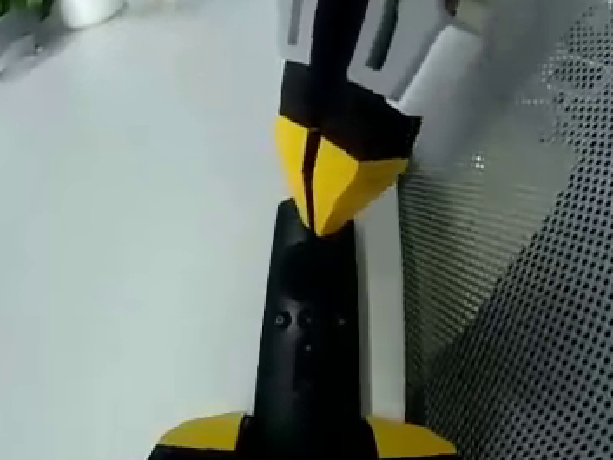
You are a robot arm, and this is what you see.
est. distance the white table at (46,273) to the spot at (263,115): 177 mm
est. distance the long black remote at (309,363) to the spot at (103,282): 108 mm
est. distance the spot at (422,164) to the spot at (127,78): 276 mm
